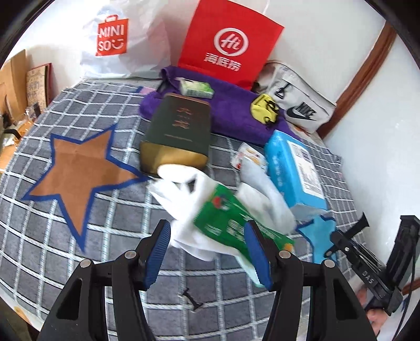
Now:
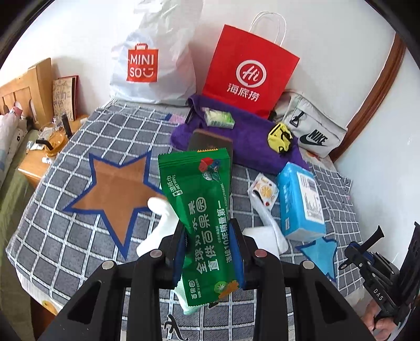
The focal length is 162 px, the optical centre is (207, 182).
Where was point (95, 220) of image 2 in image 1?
[52, 207]
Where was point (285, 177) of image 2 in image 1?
[274, 147]
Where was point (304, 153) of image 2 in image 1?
[291, 126]
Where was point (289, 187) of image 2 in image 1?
[281, 158]
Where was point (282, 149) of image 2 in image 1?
[268, 119]
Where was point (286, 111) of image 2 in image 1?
[270, 82]
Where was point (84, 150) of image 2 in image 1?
[46, 131]
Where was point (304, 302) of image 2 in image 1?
on the gripper
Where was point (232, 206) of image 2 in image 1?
[213, 180]
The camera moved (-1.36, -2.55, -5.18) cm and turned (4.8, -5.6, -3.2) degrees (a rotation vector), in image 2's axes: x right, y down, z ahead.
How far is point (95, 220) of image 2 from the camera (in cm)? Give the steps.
In image 1: (52, 207)
Lens distortion: too large to triangulate
Depth by eye: about 19.7 cm
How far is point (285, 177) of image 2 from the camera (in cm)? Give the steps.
In image 1: (274, 147)
Lens distortion: too large to triangulate
Depth by eye: about 32.5 cm
